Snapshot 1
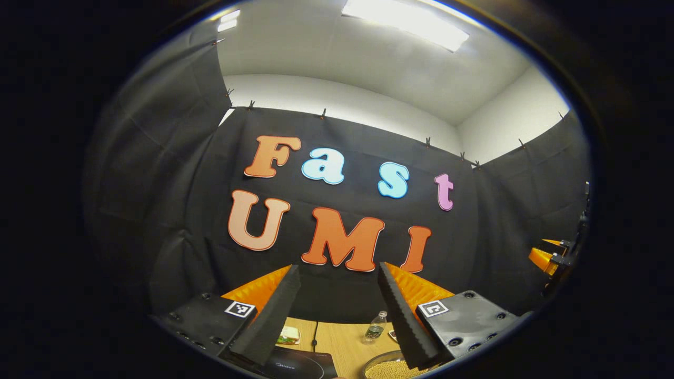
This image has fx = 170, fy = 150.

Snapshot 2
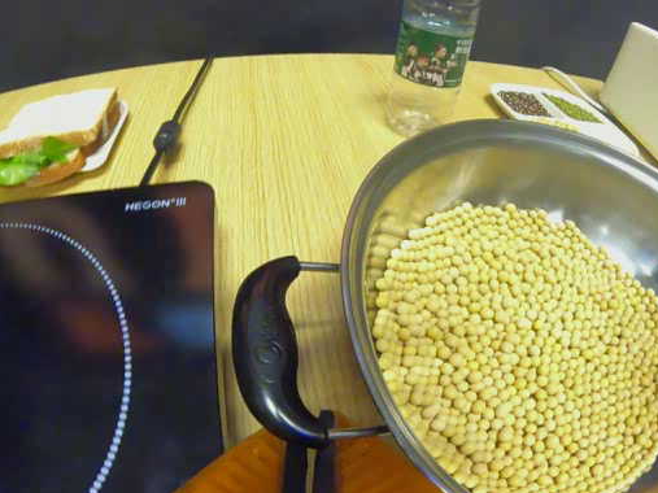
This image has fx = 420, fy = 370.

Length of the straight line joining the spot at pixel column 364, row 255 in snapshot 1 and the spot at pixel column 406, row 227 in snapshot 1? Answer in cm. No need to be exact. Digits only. 22
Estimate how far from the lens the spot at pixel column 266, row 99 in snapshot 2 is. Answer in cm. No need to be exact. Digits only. 40
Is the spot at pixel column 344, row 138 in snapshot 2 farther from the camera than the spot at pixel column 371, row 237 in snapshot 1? No
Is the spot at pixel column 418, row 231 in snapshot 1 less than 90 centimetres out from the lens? Yes
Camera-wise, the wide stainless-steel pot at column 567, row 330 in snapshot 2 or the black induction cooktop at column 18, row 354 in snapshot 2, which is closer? black induction cooktop
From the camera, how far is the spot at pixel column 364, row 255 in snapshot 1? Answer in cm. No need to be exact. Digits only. 58
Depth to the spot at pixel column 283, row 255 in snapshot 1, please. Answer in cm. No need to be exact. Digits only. 54
